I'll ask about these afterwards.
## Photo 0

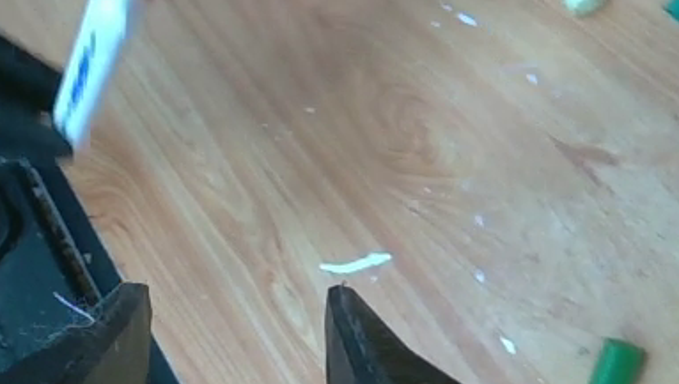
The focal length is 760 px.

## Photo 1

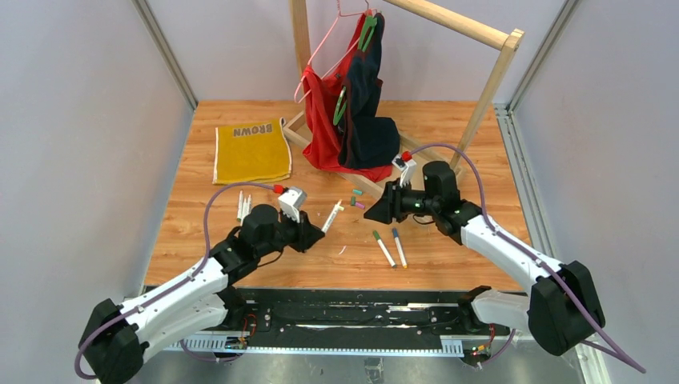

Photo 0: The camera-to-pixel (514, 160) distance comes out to 28.4cm.
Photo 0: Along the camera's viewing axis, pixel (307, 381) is 32.0cm out.
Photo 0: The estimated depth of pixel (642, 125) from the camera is 26.2cm.
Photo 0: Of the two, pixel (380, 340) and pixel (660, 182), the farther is pixel (660, 182).
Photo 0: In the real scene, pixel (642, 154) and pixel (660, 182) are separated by 1.1cm, point to point.
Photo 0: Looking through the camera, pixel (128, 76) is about 41.6cm away.
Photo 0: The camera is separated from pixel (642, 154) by 26.0cm.
